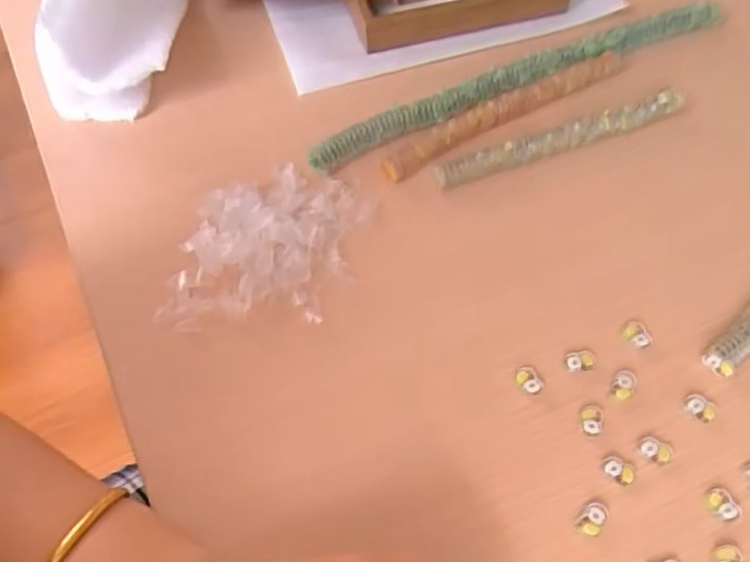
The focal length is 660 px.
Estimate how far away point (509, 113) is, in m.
0.41
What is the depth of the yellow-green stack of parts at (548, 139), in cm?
40.3
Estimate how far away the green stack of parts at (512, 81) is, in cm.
42.7
